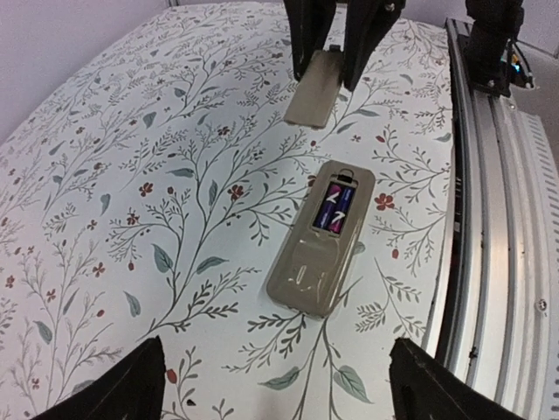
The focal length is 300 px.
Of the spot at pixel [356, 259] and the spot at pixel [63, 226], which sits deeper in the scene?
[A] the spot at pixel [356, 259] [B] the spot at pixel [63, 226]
B
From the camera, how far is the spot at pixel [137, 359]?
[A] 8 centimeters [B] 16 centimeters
A
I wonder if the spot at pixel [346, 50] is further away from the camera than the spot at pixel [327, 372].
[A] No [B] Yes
A
